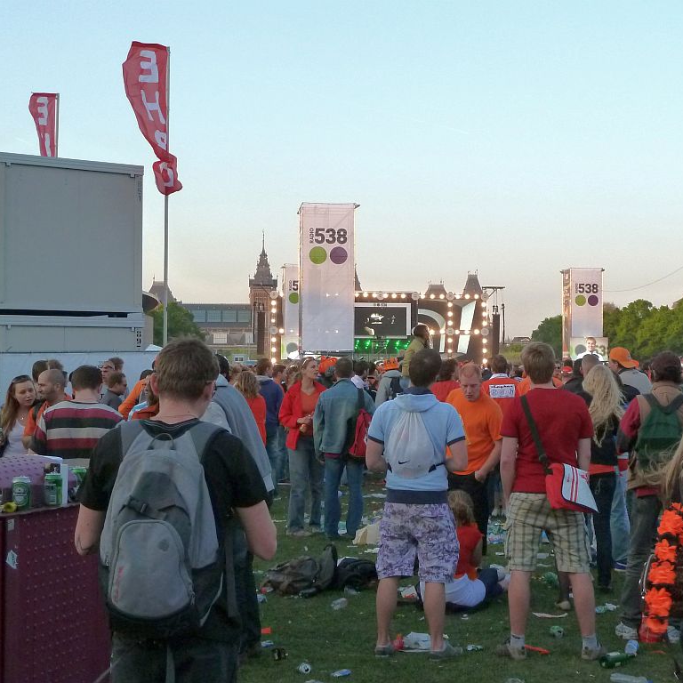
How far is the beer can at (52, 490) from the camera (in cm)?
476.0
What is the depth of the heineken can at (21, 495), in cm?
466.0
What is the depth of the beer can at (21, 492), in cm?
466.0
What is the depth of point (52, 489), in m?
4.727
